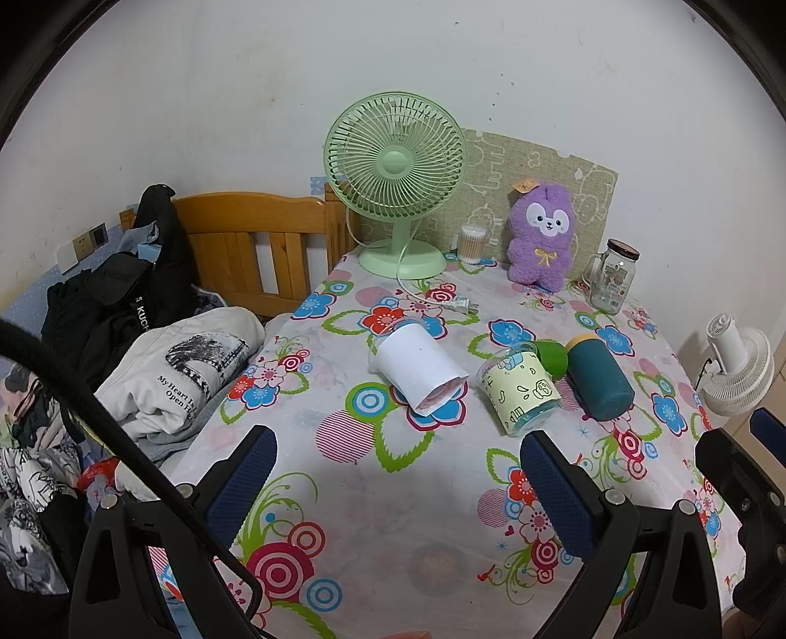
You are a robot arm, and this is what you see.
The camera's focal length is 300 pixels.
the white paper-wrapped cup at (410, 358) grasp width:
6.1 cm
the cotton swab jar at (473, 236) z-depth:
58.4 cm
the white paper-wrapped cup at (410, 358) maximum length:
9.7 cm
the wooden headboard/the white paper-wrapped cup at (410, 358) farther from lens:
the wooden headboard
